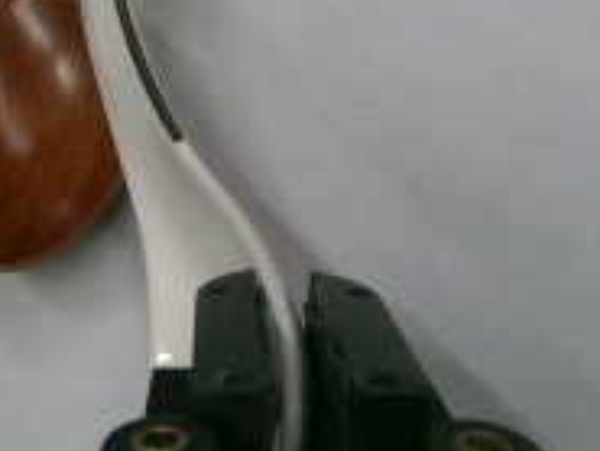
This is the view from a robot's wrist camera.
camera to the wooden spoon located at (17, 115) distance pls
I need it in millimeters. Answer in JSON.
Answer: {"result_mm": 127}
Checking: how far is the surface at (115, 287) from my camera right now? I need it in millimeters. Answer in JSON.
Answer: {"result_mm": 127}
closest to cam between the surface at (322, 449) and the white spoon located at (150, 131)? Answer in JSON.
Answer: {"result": "surface at (322, 449)"}
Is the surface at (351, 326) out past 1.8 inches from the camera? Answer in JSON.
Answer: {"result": true}
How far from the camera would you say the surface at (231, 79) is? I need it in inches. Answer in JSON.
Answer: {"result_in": 5.8}
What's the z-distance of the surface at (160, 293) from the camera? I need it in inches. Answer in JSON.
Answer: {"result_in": 4.3}
